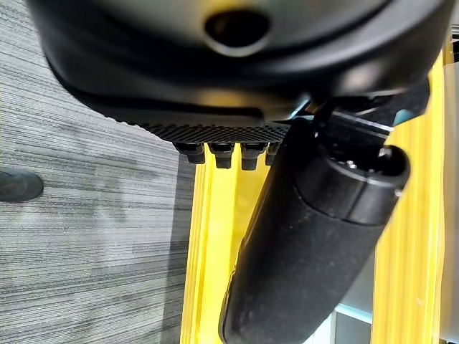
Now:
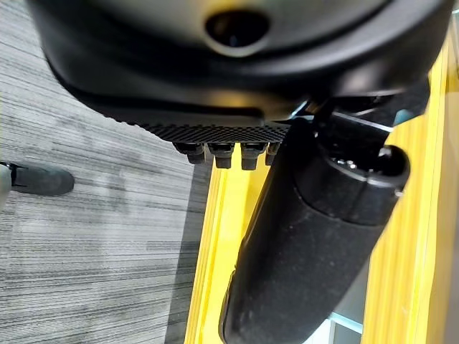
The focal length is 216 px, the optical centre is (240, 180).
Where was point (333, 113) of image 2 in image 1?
on the gripper
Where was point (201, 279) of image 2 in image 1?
[193, 279]
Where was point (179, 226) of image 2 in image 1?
[167, 225]
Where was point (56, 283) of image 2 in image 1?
[34, 296]
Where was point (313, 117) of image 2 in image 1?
on the gripper
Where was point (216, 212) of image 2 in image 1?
[204, 208]
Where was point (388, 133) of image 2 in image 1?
on the gripper
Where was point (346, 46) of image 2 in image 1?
on the gripper
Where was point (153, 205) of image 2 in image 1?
[136, 205]
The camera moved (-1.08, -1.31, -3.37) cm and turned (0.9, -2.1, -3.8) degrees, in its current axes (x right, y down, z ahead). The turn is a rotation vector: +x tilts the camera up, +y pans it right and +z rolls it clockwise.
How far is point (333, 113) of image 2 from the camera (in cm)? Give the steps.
Same point in image 1: it moves with the camera, so can't triangulate
Depth ≈ 5.7 cm
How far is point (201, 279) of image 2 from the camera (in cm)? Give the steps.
Same point in image 1: (193, 279)
Lens distortion: small
With the camera's turn undone = (193, 279) rotated by (-0.9, 2.1, 3.8) degrees = (194, 279)
Parallax in x = 194 - 201 = -7 px, too small to triangulate
Depth ≈ 54.8 cm
